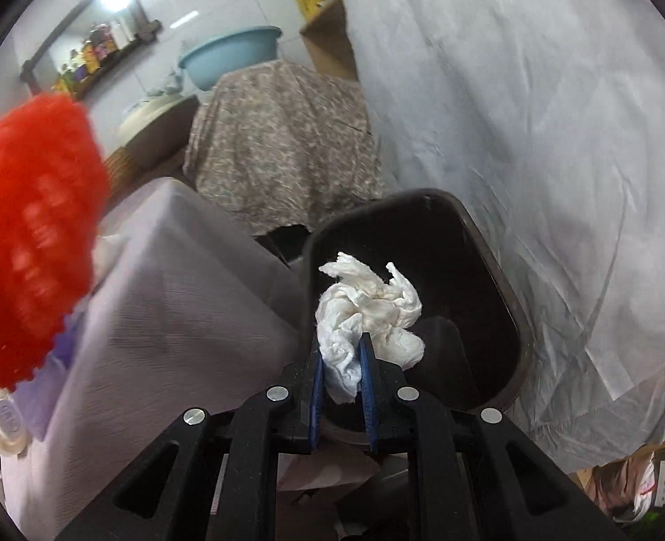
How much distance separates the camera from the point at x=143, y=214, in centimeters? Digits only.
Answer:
24.9
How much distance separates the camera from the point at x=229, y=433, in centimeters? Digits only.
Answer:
6.5
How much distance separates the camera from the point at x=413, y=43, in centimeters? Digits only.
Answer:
26.6
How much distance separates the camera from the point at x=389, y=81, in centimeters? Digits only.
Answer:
36.1
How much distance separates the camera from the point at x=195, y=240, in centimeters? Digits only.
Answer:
24.2
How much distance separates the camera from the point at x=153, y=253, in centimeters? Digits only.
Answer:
17.7
